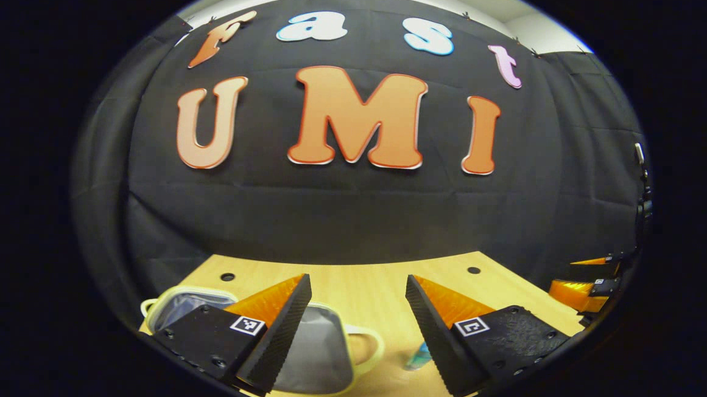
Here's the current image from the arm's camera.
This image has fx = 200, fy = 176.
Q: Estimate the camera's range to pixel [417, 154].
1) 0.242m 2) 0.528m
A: 2) 0.528m
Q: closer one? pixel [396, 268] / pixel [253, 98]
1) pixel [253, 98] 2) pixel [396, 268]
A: 1) pixel [253, 98]
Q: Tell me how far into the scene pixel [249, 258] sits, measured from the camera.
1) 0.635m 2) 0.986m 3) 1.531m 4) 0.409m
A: 1) 0.635m
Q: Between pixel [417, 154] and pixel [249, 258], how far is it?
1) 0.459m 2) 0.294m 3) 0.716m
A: 3) 0.716m
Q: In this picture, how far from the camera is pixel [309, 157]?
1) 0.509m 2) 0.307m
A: 1) 0.509m
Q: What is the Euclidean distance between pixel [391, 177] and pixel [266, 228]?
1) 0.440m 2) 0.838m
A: 1) 0.440m
